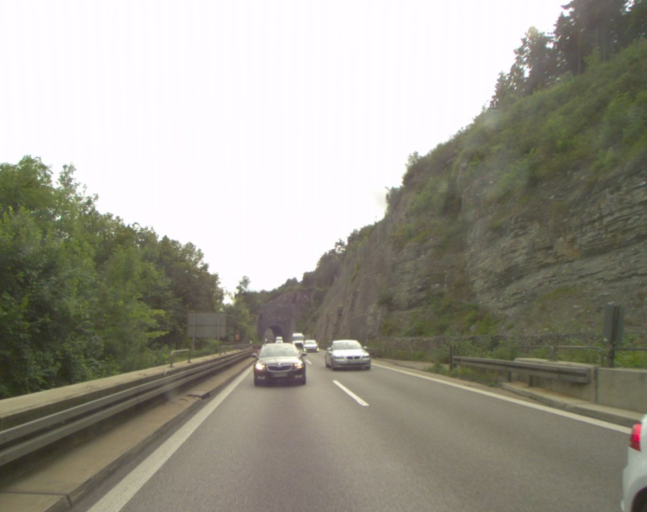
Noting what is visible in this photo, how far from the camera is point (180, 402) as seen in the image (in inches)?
390

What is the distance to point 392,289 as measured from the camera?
1849 inches

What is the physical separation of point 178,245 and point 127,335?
2514cm

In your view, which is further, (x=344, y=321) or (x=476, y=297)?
(x=344, y=321)

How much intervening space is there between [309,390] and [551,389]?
10273 mm

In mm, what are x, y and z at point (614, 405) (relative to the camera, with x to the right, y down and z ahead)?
(1968, 1034, 3070)

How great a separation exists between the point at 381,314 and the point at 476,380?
102 ft

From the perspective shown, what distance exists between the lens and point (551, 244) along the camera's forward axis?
3145 centimetres

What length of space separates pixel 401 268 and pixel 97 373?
36.5m

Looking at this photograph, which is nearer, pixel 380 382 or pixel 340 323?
pixel 380 382

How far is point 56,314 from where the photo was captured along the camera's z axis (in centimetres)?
1291

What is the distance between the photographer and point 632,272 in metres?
26.0

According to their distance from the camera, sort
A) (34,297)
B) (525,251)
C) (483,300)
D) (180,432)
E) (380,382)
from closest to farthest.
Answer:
(180,432), (34,297), (380,382), (525,251), (483,300)

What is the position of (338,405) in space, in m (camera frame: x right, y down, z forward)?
(0.37, 3.70, 10.50)

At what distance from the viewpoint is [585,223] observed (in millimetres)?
29567

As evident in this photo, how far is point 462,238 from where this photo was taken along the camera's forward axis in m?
44.3

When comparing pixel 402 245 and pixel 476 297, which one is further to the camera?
pixel 402 245

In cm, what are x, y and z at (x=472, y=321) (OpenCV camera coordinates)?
(1169, 535, 3589)

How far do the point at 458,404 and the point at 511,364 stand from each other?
220 inches

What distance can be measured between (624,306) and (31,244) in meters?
27.5

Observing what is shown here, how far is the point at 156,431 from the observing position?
682 centimetres

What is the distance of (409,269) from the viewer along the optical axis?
45.5 meters

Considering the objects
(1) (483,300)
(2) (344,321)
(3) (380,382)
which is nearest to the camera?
(3) (380,382)
